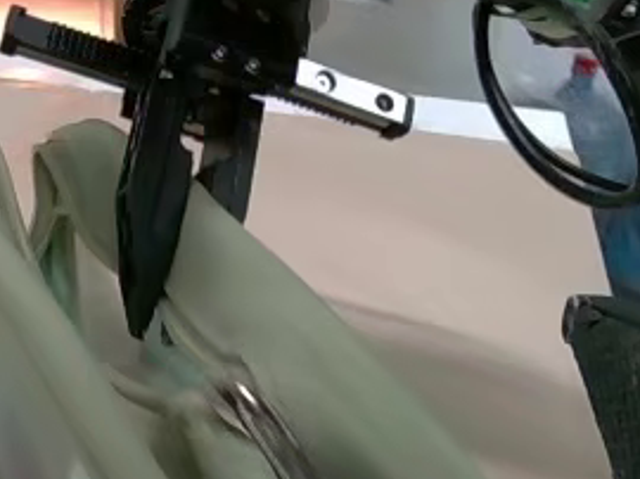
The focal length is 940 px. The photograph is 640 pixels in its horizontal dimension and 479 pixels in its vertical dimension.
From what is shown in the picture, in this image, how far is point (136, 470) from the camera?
168mm

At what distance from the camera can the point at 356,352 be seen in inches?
8.01

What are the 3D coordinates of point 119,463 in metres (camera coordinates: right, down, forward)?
(-0.037, 0.041, 0.168)

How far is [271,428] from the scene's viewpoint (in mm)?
187

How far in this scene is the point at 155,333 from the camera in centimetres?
24.0

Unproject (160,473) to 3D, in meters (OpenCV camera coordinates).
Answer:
(-0.030, 0.043, 0.171)

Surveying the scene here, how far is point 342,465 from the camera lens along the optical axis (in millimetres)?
183

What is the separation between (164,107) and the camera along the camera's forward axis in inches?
10.34

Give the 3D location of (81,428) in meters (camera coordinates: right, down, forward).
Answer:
(-0.045, 0.036, 0.174)

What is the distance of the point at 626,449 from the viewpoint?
96 mm

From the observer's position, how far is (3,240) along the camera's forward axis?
0.211 m

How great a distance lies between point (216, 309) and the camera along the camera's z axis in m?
0.227
